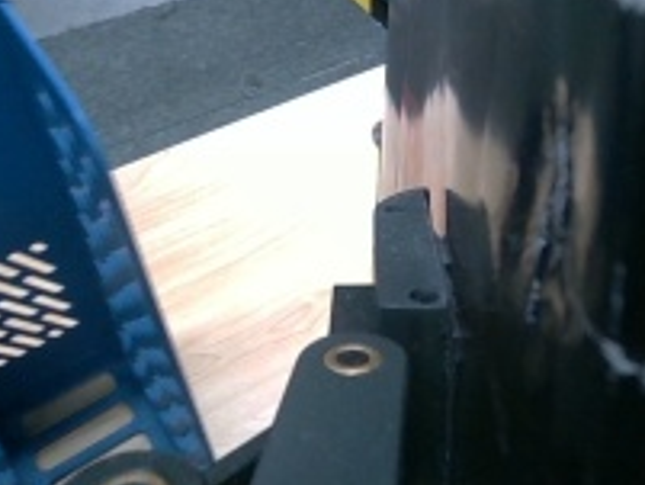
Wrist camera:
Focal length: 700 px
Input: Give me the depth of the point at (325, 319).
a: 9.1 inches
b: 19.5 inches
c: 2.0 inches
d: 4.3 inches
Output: b
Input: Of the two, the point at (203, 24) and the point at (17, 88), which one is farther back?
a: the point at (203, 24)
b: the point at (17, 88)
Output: a
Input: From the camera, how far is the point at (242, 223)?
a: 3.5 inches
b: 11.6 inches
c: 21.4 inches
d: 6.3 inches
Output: c
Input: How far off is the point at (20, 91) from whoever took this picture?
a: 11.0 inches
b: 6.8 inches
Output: a
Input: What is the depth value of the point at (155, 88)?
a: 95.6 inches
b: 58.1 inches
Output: b
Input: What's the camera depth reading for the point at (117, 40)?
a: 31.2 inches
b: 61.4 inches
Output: b
